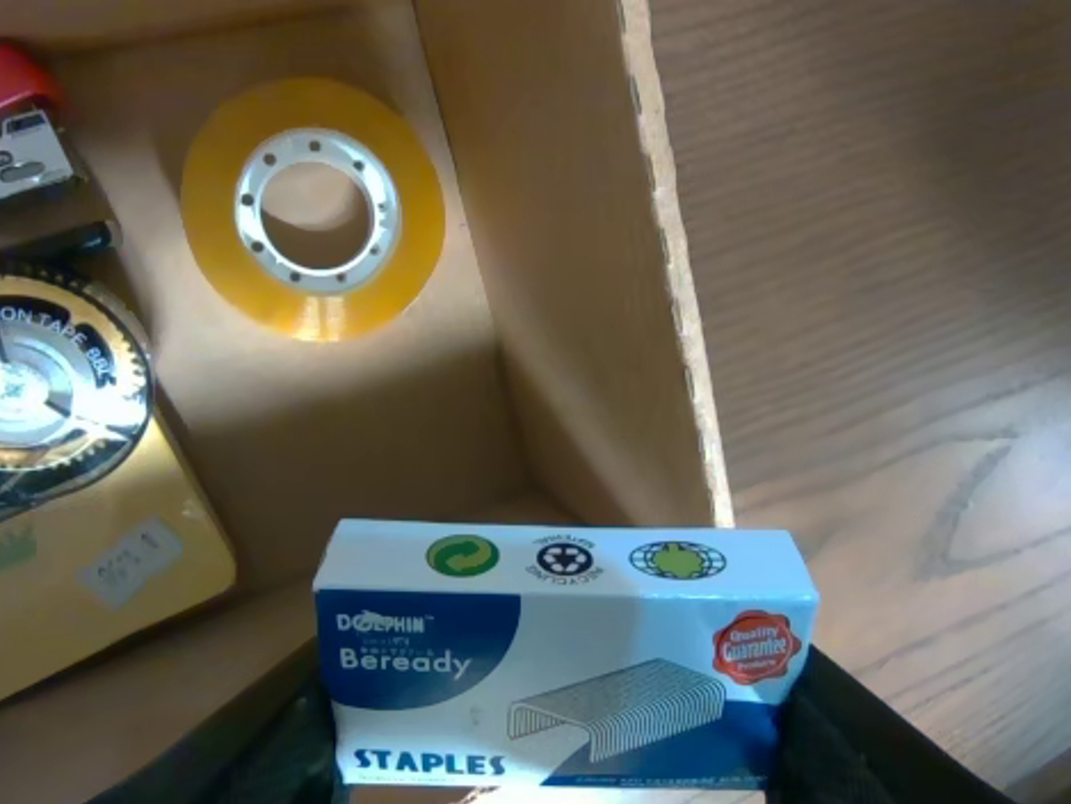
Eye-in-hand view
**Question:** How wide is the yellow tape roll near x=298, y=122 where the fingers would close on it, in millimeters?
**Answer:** 56mm

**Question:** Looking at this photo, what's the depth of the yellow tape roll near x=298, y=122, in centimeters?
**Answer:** 15.7cm

